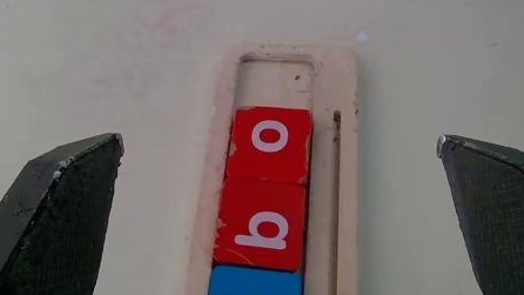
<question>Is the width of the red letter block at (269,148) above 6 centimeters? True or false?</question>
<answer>false</answer>
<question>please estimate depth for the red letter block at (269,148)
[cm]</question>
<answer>17.8</answer>
